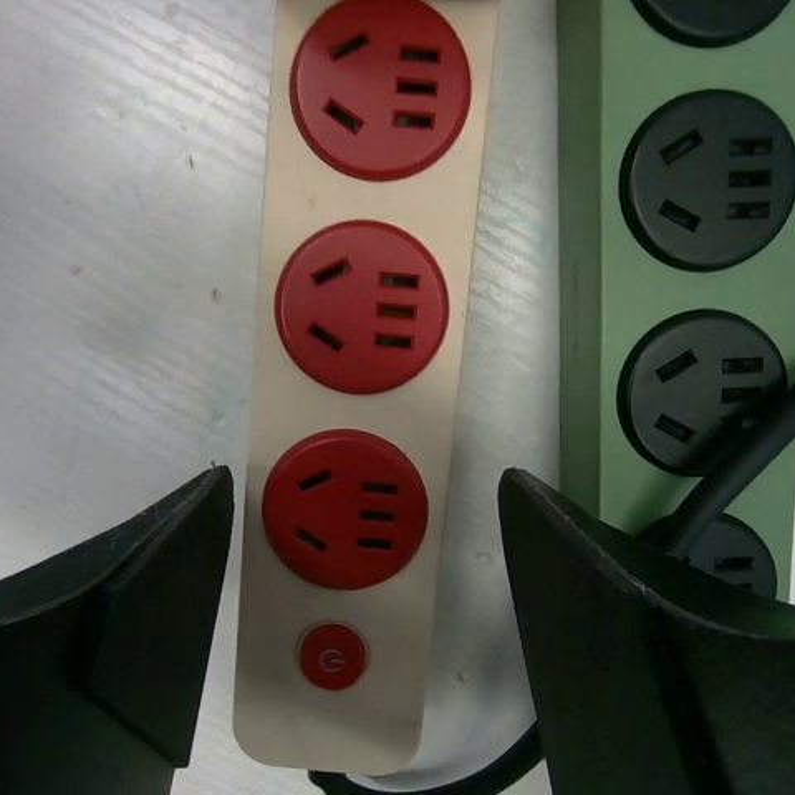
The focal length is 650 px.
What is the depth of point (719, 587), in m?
0.082
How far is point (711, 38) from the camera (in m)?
0.129
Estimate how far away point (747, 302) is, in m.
0.140
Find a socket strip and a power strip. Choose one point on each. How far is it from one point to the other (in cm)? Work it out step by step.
Socket strip: at (289, 721), depth ≈ 15.3 cm
Power strip: at (381, 81), depth ≈ 13.0 cm
Offset in the image plane ≈ 14.1 cm
Depth offset = 15.3 - 13.0 = 2.3 cm
Straight-line distance = √(offset in the image plane² + depth offset²) = √(14.1² + 2.3²) = 14.3 cm
